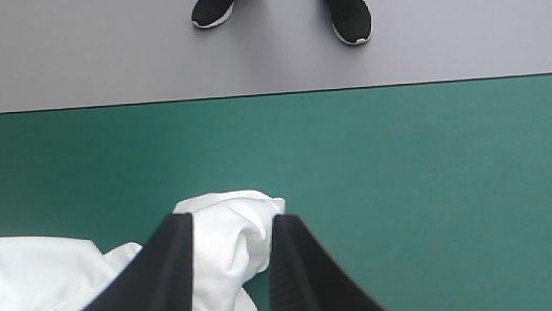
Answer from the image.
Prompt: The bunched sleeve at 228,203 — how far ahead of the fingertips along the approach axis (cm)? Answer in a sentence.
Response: The fingertips would draw even with the bunched sleeve at 228,203 after a forward move of 22.5 centimetres.

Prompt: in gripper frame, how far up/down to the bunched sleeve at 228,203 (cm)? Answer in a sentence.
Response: The TCP, moving up or down in the end effector's frame to center on the bunched sleeve at 228,203, needs to go 12.0 centimetres down.

